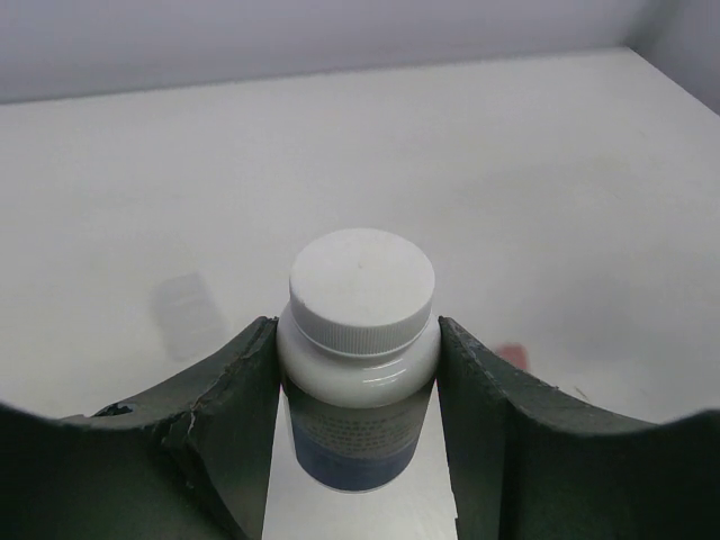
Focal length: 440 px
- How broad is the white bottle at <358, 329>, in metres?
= 0.044
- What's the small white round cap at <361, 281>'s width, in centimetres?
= 3.6
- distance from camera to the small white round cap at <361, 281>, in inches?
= 4.4
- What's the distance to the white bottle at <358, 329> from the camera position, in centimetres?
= 10.3
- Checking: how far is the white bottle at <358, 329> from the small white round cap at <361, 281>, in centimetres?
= 1.4
